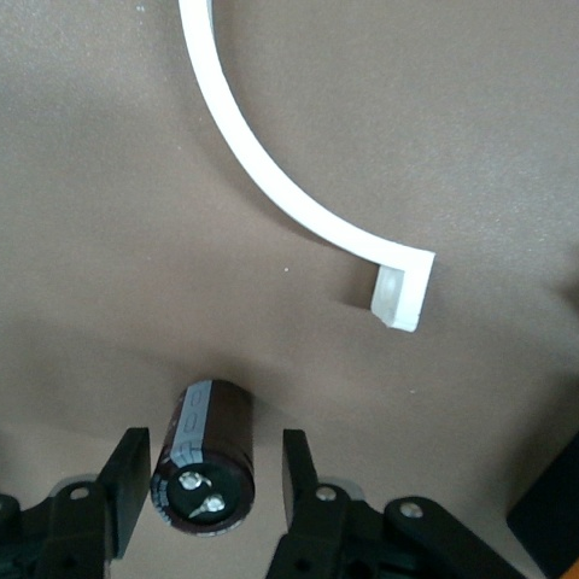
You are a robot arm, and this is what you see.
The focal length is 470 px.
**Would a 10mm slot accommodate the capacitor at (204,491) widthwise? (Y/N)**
N.

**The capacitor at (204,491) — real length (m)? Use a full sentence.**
The longest measurement of the capacitor at (204,491) is around 0.050m.

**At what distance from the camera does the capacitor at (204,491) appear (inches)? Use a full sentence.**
Seen from the camera, the capacitor at (204,491) lies at a depth of 5.1in.

